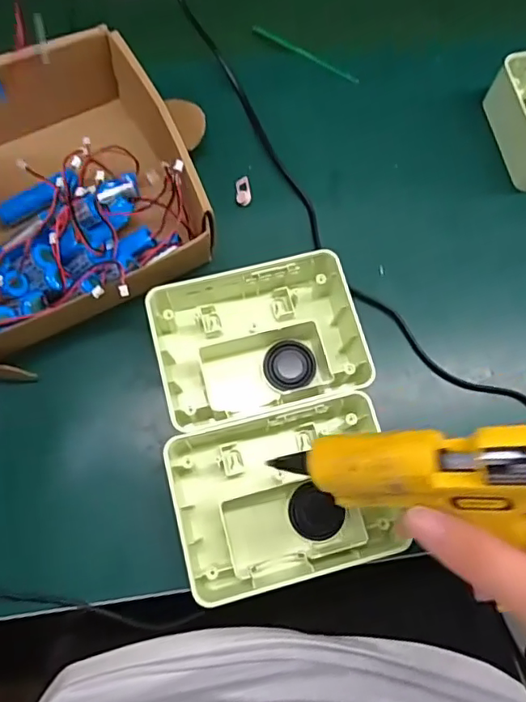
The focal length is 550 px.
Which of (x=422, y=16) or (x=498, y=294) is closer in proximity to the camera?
(x=498, y=294)

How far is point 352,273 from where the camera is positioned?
1.451 ft

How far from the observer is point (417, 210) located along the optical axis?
0.466m

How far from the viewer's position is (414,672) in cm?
42.5

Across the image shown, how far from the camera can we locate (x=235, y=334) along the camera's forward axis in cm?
41.8

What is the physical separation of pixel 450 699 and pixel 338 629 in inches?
3.63

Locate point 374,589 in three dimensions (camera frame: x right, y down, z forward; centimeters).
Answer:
(9.1, 19.5, 45.5)

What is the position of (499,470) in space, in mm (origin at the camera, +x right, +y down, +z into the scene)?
(102, 51, 240)

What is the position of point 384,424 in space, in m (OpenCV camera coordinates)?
(0.092, 0.056, 0.418)

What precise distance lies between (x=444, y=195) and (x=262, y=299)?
18.6 centimetres

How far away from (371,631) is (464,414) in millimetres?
193

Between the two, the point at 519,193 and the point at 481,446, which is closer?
the point at 481,446

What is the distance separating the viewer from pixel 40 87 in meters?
0.417

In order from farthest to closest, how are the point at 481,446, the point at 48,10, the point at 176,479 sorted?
1. the point at 48,10
2. the point at 176,479
3. the point at 481,446

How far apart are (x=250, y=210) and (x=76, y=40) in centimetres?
18.0

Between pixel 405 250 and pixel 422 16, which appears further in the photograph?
pixel 422 16

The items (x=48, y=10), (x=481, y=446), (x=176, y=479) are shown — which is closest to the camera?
(x=481, y=446)

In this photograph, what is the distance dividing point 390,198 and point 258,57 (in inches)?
7.35

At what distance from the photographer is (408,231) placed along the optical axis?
1.505 ft

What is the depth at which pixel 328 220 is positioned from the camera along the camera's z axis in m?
0.454

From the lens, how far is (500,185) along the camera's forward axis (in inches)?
18.61

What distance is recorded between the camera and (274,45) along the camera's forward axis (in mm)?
512

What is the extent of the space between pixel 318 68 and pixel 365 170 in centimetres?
11.7
